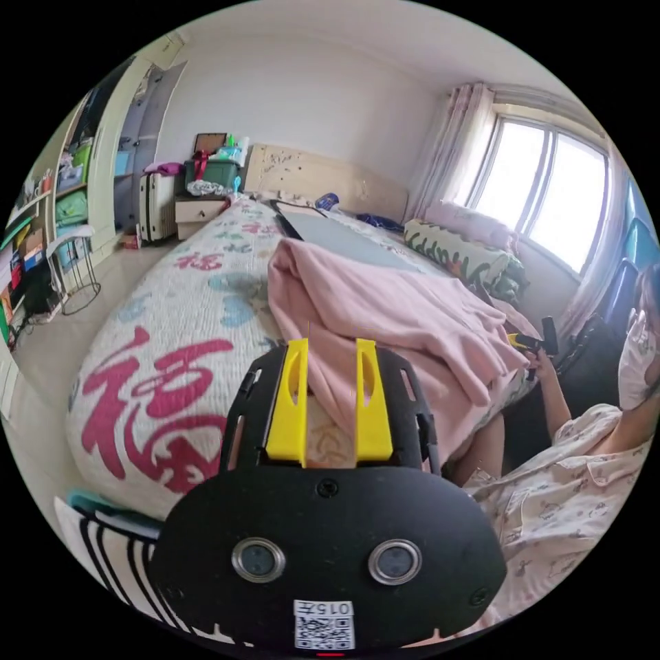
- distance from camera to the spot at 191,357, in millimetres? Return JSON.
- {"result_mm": 183}
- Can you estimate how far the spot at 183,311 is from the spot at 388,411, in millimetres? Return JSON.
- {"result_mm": 301}
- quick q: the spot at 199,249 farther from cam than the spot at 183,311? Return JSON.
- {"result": true}
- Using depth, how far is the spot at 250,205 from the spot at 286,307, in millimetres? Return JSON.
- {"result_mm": 1430}
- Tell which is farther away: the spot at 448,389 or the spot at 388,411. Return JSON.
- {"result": "spot at 448,389"}
